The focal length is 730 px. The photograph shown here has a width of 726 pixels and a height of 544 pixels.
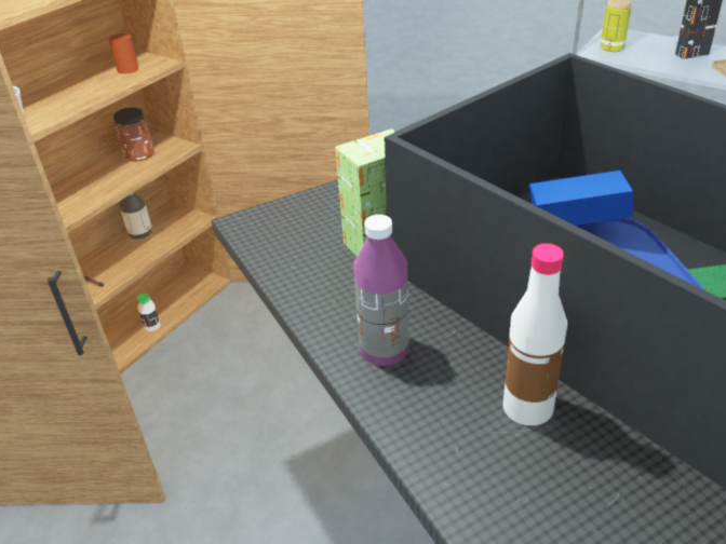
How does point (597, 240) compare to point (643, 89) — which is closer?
point (597, 240)

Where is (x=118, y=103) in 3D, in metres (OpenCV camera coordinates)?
(-0.613, -0.425, 1.891)

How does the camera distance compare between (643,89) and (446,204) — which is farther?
(643,89)

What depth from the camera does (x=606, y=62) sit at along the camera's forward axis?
213.0 cm

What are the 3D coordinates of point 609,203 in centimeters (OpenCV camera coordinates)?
(33.6, -9.4, 98.1)

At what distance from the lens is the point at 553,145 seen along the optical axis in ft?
4.021

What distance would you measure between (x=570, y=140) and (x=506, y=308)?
1.421ft

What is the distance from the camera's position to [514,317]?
78.3 centimetres

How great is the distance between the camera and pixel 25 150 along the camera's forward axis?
109.2 cm

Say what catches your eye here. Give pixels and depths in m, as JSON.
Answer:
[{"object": "box", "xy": [586, 198], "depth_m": 0.979}, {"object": "bottle", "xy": [536, 342], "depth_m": 0.768}]

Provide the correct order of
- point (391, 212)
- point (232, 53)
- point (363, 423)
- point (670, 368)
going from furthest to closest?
point (232, 53) → point (391, 212) → point (363, 423) → point (670, 368)

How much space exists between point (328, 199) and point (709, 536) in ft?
2.555

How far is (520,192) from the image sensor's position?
1223 mm

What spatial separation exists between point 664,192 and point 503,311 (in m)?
0.388

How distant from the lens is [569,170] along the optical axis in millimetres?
1247

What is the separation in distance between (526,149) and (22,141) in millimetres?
757

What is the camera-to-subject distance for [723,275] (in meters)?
0.983

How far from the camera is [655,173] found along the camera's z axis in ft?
3.657
